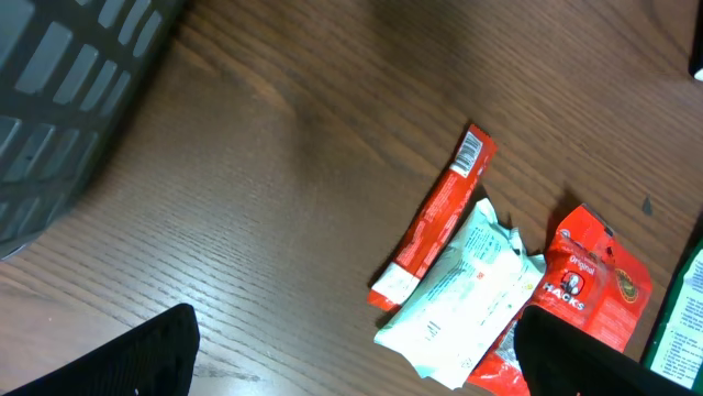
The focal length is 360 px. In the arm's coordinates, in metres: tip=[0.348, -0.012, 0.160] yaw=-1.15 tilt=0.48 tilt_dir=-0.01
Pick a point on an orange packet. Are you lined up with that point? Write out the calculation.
Orange packet: at (594, 289)
Spot straight below the gripper: (302, 240)
Error right in the image ≈ 0.219 m
Error up in the image ≈ -0.037 m
Image right, in the arm's axes = (cos(yaw), sin(yaw)) = (cos(-1.15), sin(-1.15)) = (0.408, -0.913)
Image up, in the arm's axes = (-sin(yaw), cos(yaw)) = (0.913, 0.408)
Move = error right × image right + error up × image up = 0.219 × (0.408, -0.913) + (-0.037) × (0.913, 0.408) = (0.056, -0.215) m
New position = tip + move = (0.348, -0.012) + (0.056, -0.215) = (0.404, -0.227) m
Distance to move = √(0.056² + (-0.215)²) = 0.222 m
Lined up (within 0.02 m)? 0.222 ≥ 0.02, so no
